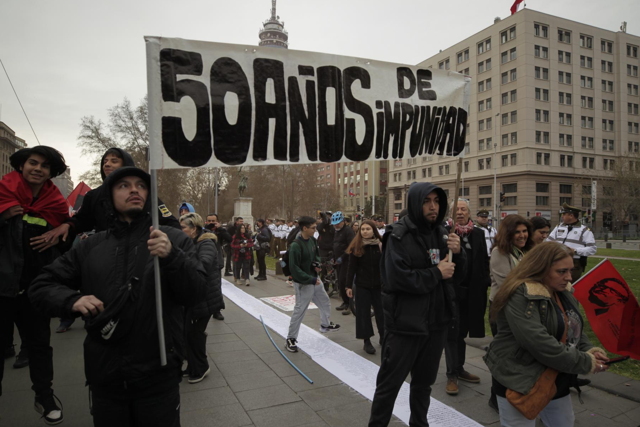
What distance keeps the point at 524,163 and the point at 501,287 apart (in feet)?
183

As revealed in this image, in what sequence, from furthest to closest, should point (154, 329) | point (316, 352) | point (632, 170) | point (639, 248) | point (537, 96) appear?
point (537, 96)
point (632, 170)
point (639, 248)
point (316, 352)
point (154, 329)

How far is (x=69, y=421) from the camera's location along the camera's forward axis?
147 inches

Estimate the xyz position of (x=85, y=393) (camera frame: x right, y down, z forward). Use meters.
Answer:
(-2.42, 1.85, 4.33)

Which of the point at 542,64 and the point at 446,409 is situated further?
the point at 542,64

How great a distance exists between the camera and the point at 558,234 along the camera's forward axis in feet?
24.7

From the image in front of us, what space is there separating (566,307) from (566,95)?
63722mm

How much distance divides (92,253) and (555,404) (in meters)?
2.87

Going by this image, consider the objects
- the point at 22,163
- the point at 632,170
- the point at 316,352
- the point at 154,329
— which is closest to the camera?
the point at 154,329

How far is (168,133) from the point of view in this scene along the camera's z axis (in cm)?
249

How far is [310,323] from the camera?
24.7 feet

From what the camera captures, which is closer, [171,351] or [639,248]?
[171,351]

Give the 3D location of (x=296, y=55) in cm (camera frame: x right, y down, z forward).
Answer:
(-16, -111, 293)

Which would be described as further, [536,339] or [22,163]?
[22,163]

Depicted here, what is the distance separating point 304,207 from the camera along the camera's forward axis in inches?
2832

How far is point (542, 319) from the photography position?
8.09 feet

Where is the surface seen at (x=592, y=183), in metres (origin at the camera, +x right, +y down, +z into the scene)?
(24.66, -2.68, 37.37)

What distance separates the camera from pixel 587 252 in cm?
698

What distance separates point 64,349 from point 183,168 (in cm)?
482

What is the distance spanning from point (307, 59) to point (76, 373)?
177 inches

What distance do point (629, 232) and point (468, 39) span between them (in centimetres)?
3390

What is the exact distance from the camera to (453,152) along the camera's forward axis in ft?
11.8

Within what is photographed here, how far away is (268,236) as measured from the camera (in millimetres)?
13708
